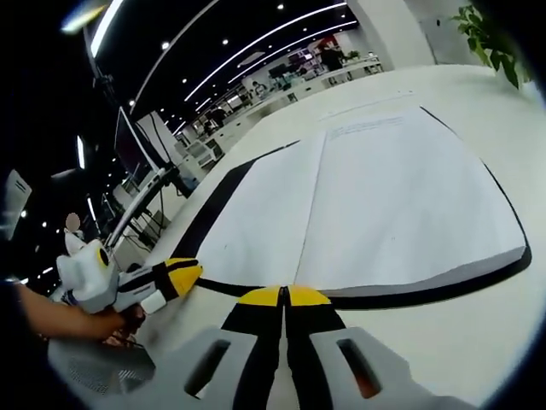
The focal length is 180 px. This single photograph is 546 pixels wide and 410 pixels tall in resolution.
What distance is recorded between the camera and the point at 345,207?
0.15 metres

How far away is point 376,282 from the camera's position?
8.8 centimetres

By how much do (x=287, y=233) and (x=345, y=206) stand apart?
2.29 inches

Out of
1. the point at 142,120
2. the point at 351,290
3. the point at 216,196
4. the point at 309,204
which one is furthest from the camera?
the point at 142,120

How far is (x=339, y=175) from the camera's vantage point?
18.5 centimetres

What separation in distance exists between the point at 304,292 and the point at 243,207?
0.619ft

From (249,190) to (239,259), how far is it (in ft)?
0.49

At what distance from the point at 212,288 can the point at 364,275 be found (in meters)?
0.16

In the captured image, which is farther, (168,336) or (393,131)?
(393,131)

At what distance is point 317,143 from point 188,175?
413.2 centimetres

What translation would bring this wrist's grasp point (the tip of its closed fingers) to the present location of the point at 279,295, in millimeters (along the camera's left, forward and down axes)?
(4, -30, -13)

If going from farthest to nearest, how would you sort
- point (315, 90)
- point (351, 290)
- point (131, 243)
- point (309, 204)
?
1. point (315, 90)
2. point (131, 243)
3. point (309, 204)
4. point (351, 290)

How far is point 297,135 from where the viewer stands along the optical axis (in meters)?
0.40

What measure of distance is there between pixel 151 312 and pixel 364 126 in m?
0.38

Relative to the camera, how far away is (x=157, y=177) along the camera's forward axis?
39.1 centimetres

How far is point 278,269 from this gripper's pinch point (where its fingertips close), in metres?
0.02

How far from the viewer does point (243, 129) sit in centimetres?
241.9

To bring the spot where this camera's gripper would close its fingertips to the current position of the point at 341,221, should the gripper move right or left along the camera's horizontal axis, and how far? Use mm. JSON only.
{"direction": "right", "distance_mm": 45}

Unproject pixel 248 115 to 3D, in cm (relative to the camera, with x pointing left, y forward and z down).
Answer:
(46.5, 238.0, -139.0)

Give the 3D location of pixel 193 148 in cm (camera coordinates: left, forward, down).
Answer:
(161.7, 293.9, -114.7)

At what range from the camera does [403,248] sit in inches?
3.63

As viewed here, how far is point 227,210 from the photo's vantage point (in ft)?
0.96

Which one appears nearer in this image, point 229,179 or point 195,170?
point 229,179

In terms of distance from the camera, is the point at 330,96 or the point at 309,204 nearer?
the point at 309,204

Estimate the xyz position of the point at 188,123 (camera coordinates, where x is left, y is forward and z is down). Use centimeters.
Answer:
(293.7, 479.3, -278.3)

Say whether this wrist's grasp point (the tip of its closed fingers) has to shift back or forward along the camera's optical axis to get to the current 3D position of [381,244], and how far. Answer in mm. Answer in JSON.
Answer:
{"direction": "back", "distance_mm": 22}

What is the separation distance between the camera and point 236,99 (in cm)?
498.8
